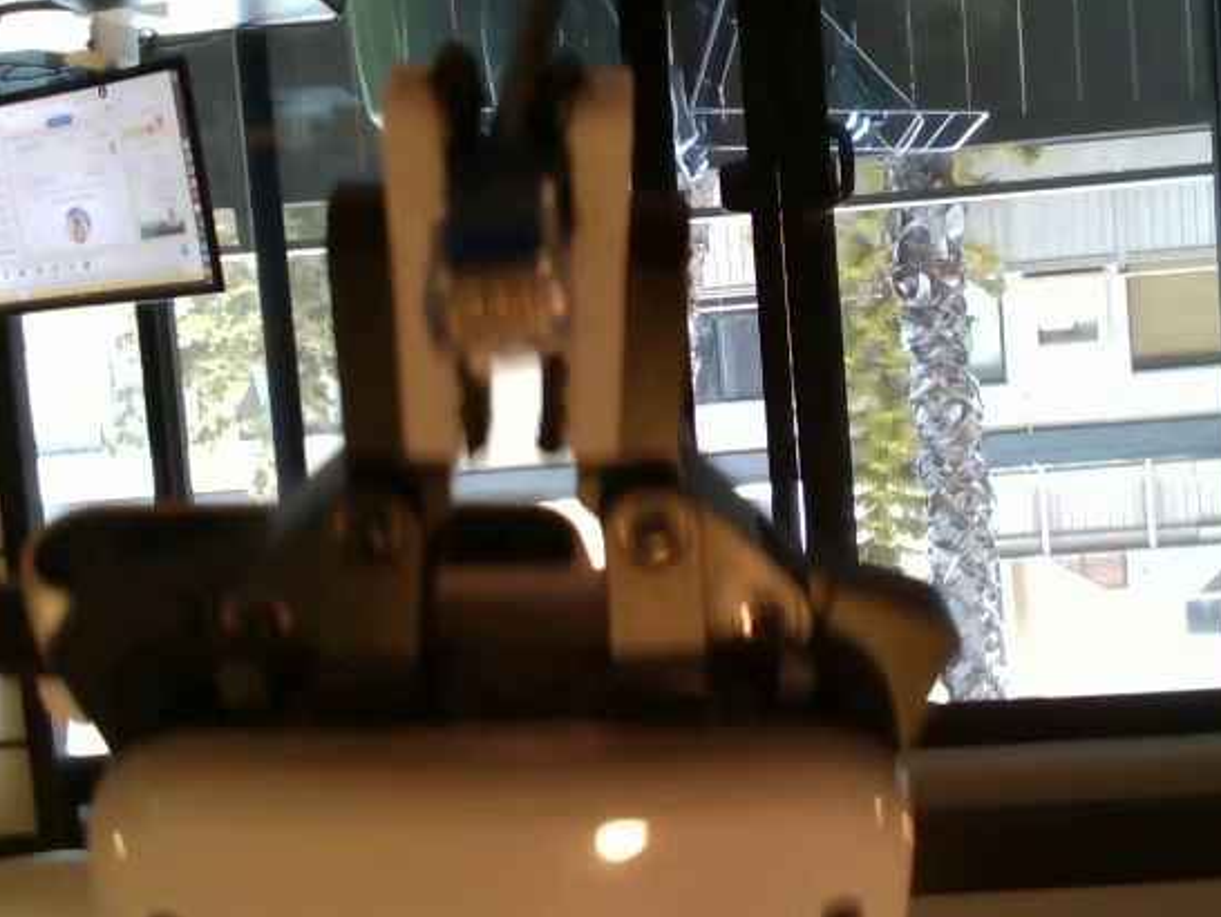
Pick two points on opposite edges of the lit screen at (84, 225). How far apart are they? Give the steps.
Physical size ≈ 30.1 cm
Opposite edges: (70, 85), (93, 303)
Apparent size = √((93 - 70)² + (303 - 85)²) = 219 px
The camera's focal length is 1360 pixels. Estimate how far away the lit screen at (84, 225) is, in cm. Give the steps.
Depth = focal length · physical size / apparent size = 1360 · 30.1 / 219 = 186.9 cm
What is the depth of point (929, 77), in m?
2.68
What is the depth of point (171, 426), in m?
2.62
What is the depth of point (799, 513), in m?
2.55
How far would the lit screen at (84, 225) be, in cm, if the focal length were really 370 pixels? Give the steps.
Depth = focal length · physical size / apparent size = 370 · 30.1 / 219 = 50.9 cm
